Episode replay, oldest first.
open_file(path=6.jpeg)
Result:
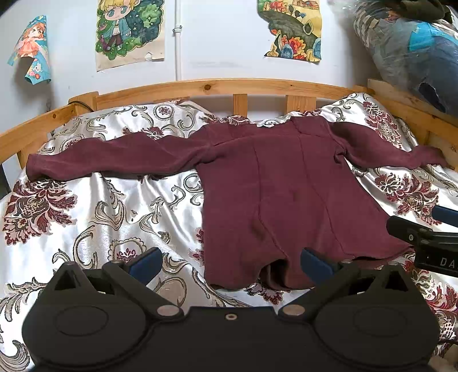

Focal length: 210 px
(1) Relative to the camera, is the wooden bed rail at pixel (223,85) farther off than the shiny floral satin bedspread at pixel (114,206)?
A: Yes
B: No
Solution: A
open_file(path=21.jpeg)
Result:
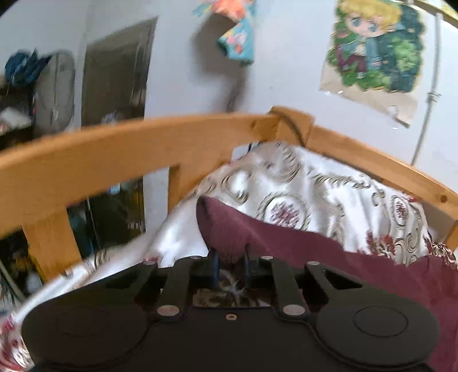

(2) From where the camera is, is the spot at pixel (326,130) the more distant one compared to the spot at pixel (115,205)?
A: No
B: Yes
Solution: A
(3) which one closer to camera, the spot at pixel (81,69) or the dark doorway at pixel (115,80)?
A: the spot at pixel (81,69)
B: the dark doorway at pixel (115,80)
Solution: B
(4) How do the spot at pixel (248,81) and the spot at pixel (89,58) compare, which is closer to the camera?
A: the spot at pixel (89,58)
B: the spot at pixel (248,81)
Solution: B
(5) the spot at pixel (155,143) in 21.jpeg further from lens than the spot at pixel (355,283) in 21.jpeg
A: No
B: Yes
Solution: B
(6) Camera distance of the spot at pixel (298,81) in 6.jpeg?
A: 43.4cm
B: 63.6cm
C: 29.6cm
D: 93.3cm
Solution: B
